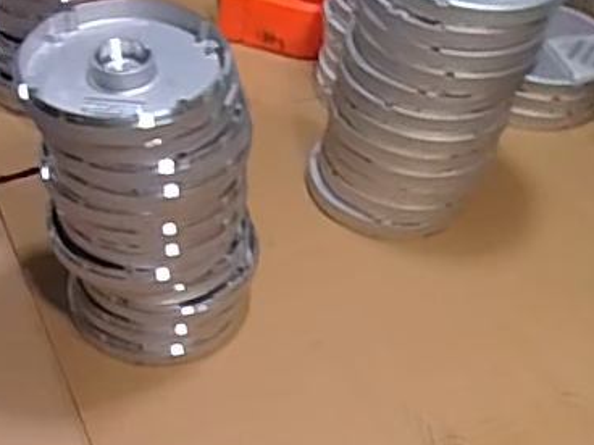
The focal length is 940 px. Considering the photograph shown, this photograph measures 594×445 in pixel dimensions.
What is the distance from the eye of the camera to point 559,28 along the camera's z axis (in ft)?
3.047

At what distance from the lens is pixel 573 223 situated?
0.811 m

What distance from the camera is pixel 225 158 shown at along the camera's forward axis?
597 millimetres

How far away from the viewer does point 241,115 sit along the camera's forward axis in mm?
614

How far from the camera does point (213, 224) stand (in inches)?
24.65

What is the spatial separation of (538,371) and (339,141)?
8.86 inches

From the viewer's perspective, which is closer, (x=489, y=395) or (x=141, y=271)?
(x=141, y=271)

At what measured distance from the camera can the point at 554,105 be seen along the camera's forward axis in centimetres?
89.3

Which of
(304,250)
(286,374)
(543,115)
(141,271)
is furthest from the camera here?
(543,115)

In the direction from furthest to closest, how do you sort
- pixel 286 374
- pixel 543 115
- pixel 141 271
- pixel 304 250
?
pixel 543 115, pixel 304 250, pixel 286 374, pixel 141 271

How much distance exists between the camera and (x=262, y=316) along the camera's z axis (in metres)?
0.734

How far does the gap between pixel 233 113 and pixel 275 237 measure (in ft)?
0.660

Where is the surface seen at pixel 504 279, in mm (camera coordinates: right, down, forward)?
(160, 44, 777)

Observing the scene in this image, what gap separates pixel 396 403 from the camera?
714 mm

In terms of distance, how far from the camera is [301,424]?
0.689 m

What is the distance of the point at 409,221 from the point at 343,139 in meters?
0.087

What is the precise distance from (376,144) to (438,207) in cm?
8.0

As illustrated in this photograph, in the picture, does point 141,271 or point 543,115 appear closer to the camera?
point 141,271

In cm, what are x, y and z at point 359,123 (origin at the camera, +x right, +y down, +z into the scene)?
(4.7, -7.7, 74.2)

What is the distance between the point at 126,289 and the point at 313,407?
6.57 inches

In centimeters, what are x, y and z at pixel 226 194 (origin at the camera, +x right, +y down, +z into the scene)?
(-4.7, -1.9, 62.6)

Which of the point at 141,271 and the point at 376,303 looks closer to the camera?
the point at 141,271

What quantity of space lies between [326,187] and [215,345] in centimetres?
18.8
